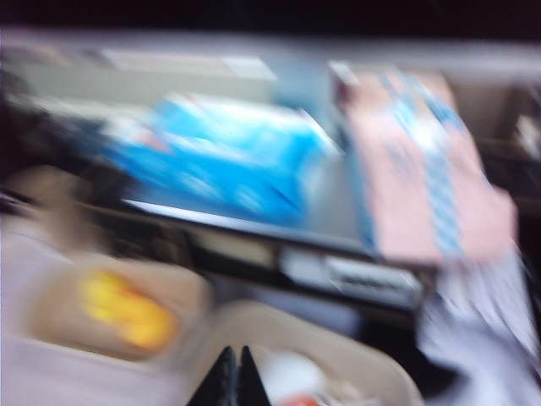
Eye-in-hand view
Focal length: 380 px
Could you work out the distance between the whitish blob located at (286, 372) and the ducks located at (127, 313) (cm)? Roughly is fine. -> 17 cm
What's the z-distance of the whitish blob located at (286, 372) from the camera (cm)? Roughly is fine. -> 37 cm
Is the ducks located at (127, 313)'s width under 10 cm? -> yes
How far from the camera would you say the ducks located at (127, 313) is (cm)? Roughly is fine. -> 39 cm
